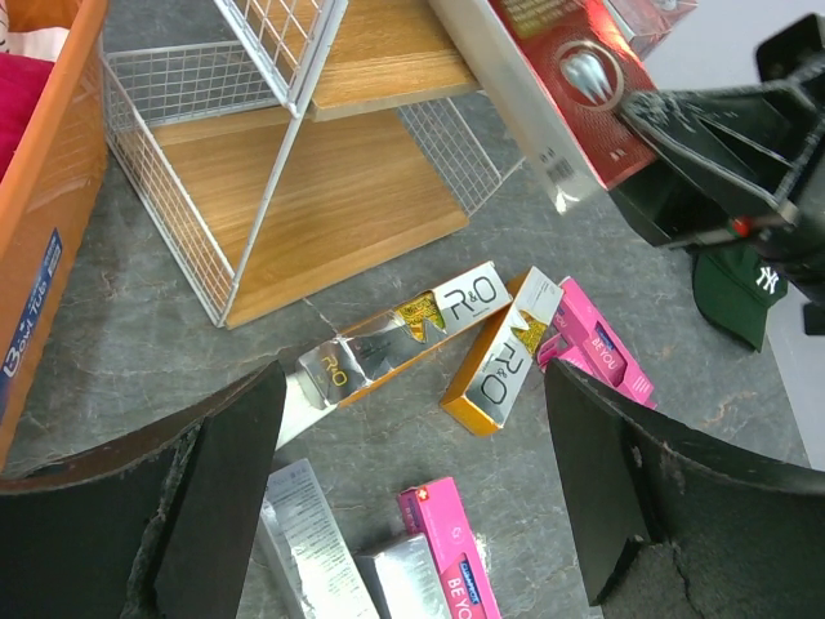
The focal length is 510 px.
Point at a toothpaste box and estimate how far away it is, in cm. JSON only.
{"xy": [554, 63], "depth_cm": 22.6}
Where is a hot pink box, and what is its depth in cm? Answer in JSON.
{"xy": [431, 508], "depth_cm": 38.9}
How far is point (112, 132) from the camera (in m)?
0.396
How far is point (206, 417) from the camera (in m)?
0.100
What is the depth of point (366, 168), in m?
0.521
